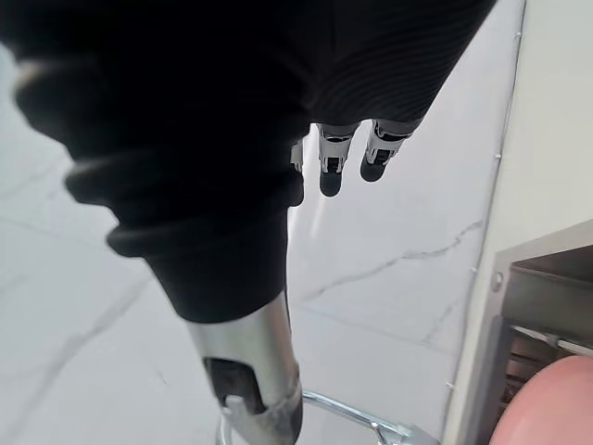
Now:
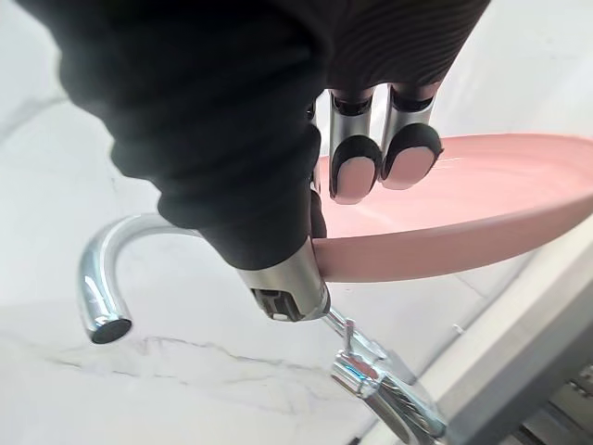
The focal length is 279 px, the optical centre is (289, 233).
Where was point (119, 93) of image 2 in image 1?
on the gripper
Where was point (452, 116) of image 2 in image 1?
[378, 214]
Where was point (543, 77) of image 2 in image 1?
[421, 173]
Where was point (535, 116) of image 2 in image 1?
[426, 198]
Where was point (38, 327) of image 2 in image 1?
out of view
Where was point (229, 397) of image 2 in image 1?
out of view
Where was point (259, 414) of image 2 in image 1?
out of view
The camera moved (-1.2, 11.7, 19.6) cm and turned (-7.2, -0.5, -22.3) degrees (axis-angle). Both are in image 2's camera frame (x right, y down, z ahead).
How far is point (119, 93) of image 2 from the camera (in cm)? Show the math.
Same point in image 1: it moves with the camera, so can't triangulate
Depth ≈ 4.4 cm
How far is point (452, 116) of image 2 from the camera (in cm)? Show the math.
Same point in image 1: (378, 214)
Lens distortion: small
With the camera's turn undone = (378, 214) rotated by (7.2, 0.5, 22.3) degrees = (389, 215)
Parallax in y = 215 − 116 = 99 px
Pixels from centre = 215 − 233 = -18 px
Depth = (focal length × move down − pixels from centre × move ahead) ÷ parallax = (279 × 11.7 − (-18) × 19.6) ÷ 99 = (3264.3 − (-352.8)) ÷ 99 = 3617.1 ÷ 99 = 36.5 cm
